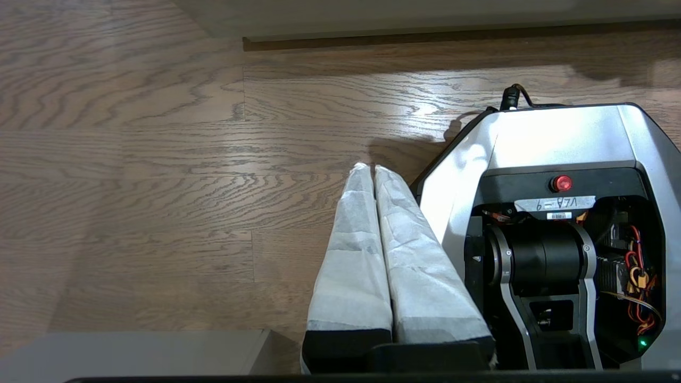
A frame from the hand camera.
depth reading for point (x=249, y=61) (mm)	813
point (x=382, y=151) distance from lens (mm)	819
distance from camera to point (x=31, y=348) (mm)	837
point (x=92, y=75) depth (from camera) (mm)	824
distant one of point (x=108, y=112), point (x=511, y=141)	point (x=108, y=112)
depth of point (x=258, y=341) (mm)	820
